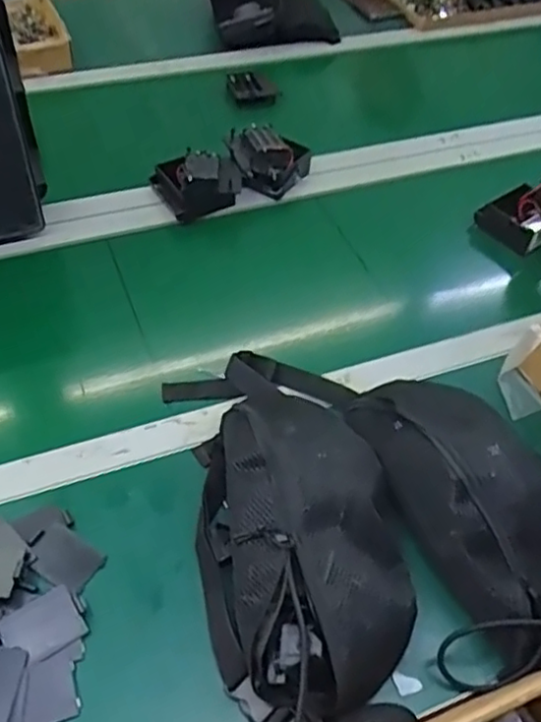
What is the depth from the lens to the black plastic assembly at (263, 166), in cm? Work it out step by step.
Edge pixels: (230, 132), (306, 176)
Real span across the view ~ 12.6 cm
Span in pixels = sqrt((306 - 230)**2 + (176 - 132)**2) = 88 px
Focal length ~ 670 px
Depth = focal length * real span / span in pixels = 670 * 12.6 / 88 = 95.9 cm
